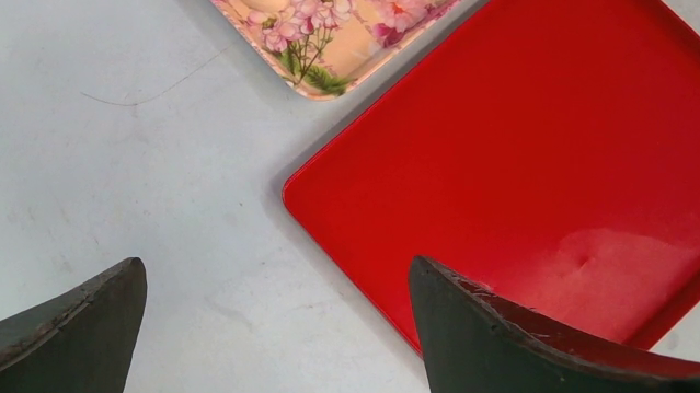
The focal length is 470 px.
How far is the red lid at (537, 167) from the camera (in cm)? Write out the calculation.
True size ≈ 20.5 cm
Opposite edges: (433, 52), (676, 320)
Apparent size = √((676 - 433)² + (320 - 52)²) = 362 px
Distance = focal length · true size / apparent size = 470 · 20.5 / 362 = 26.6 cm
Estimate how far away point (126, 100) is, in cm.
29.2
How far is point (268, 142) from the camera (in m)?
0.285
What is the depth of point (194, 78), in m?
0.292
